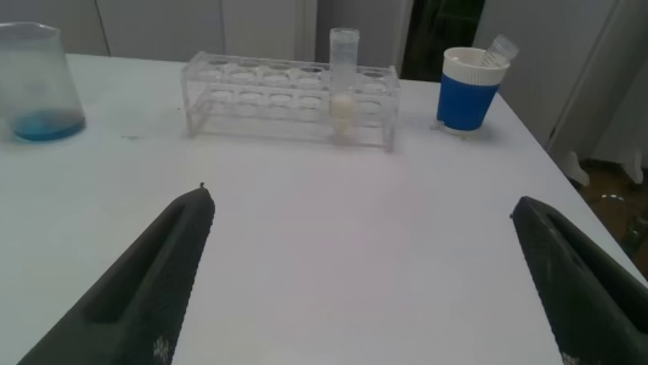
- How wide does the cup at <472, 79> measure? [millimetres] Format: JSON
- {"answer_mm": 63}
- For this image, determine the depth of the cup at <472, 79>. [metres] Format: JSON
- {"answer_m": 0.45}
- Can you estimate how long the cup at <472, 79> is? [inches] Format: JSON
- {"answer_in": 4}
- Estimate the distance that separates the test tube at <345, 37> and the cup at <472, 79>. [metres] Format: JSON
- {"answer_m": 0.16}
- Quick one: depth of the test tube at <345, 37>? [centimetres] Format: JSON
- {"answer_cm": 40}
